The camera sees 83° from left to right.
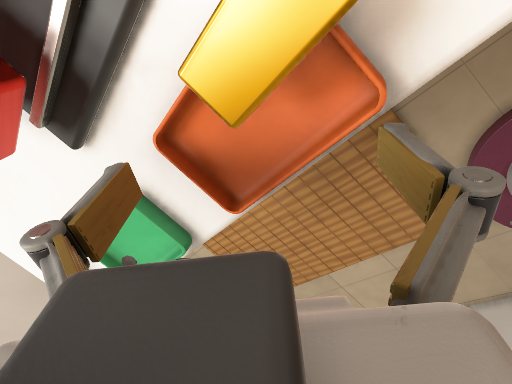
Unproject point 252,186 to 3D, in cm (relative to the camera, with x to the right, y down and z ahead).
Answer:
(-0.3, -0.4, 20.8)

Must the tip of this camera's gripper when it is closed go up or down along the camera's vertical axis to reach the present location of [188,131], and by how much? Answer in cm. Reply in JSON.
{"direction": "up", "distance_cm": 2.4}

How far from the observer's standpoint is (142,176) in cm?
24.6

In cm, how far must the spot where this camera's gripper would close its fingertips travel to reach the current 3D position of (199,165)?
5.5

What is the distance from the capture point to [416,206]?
0.13 m

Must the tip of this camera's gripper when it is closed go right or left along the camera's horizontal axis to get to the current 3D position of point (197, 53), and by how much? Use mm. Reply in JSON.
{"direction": "left", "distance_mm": 20}

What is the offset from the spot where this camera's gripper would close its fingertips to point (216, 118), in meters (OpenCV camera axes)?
(-0.023, -0.029, 0.013)

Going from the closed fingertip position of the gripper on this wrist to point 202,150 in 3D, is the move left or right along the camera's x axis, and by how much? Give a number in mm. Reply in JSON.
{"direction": "left", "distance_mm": 35}

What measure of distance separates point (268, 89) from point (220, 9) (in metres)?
0.03

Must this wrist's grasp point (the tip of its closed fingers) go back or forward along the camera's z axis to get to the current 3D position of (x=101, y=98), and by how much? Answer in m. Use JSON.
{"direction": "forward", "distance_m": 0.031}

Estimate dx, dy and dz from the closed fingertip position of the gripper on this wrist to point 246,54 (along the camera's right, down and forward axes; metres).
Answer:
(-0.001, -0.032, -0.067)

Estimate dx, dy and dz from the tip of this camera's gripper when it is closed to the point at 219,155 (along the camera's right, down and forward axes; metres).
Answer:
(-0.023, -0.008, 0.030)

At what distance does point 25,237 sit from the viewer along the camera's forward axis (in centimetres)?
11.9

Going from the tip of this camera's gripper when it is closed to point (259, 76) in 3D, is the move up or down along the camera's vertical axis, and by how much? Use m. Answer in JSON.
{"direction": "up", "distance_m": 0.025}

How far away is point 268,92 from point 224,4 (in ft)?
0.11

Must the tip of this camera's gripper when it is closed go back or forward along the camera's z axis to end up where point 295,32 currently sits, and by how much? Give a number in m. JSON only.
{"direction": "back", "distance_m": 0.077}

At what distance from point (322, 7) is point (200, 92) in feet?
0.18

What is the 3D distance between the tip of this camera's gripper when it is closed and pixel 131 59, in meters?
0.10

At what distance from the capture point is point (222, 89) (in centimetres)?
11.5

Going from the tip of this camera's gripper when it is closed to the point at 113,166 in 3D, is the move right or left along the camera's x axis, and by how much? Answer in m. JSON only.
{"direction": "left", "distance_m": 0.079}
